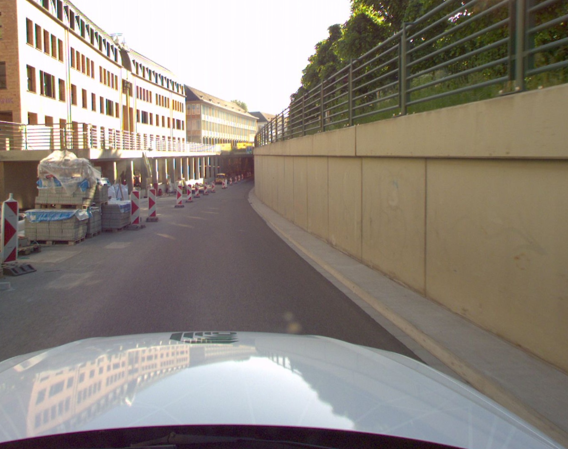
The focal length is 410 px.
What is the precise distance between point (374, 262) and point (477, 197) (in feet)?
8.68

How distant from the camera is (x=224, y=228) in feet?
41.3

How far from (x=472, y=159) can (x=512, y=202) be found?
1.93ft

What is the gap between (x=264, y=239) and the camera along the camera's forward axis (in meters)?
10.6

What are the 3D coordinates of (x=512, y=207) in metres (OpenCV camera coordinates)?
(1.80, -0.16, 3.84)

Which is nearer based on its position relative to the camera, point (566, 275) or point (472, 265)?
point (566, 275)

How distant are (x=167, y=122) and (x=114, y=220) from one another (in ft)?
225

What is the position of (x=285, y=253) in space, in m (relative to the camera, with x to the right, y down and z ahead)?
(-0.08, 0.56, 8.55)

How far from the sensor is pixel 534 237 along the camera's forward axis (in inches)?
143

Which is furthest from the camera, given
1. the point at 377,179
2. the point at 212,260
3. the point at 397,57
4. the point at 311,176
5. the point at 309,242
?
the point at 311,176

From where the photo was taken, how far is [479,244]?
14.1 feet

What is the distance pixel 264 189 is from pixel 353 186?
15534 mm

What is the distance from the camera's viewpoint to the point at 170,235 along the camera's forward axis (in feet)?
35.6

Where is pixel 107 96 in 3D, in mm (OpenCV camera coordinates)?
(-22800, -16109, 47647)

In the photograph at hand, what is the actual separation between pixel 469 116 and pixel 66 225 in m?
8.25

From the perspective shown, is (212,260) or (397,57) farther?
(212,260)

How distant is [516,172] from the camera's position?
3757 mm

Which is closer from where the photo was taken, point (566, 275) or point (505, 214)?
point (566, 275)

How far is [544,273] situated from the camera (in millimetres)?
3589

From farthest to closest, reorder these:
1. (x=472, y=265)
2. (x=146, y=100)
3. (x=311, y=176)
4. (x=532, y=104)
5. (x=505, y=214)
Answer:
(x=146, y=100)
(x=311, y=176)
(x=472, y=265)
(x=505, y=214)
(x=532, y=104)

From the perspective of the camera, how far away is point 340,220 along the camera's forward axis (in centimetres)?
828

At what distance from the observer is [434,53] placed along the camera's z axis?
4.84m

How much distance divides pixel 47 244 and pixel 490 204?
342 inches
